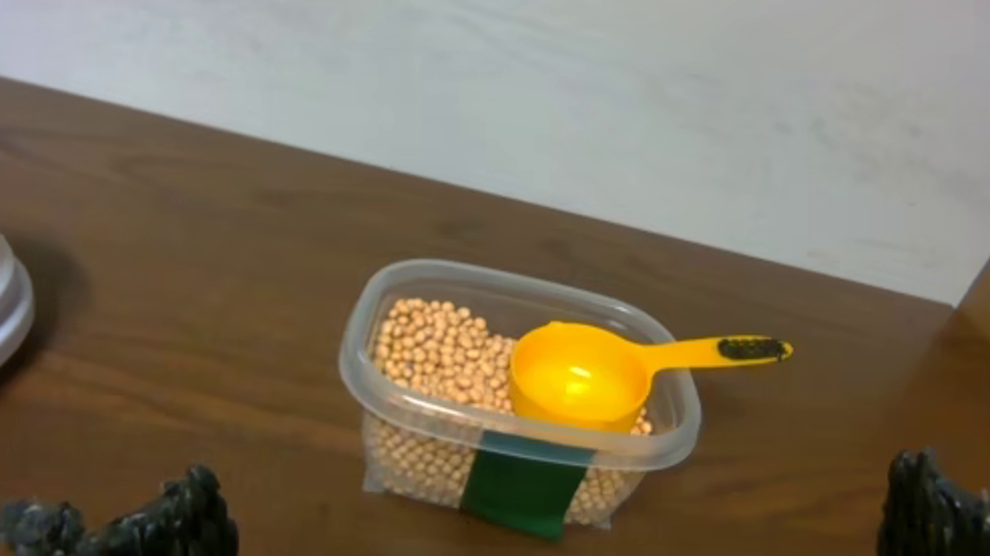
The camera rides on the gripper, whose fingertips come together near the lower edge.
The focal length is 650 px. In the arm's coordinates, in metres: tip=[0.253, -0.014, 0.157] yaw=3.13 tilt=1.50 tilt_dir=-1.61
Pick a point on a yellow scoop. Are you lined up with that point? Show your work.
Yellow scoop: at (583, 370)
Going straight down, the gripper lands: below the image
Error right in the image ≈ 0.042 m
Error up in the image ≈ 0.186 m
Image right, in the arm's axes = (cos(yaw), sin(yaw)) = (cos(3.13), sin(3.13)) = (-1.000, 0.012)
Image up, in the arm's axes = (-sin(yaw), cos(yaw)) = (-0.012, -1.000)
Move = error right × image right + error up × image up = 0.042 × (-1.000, 0.012) + 0.186 × (-0.012, -1.000) = (-0.044, -0.185) m
New position = tip + move = (0.253, -0.014) + (-0.044, -0.185) = (0.209, -0.199) m
Distance to move = √((-0.044)² + (-0.185)²) = 0.190 m
Lined up (within 0.02 m)? 0.190 ≥ 0.02, so no
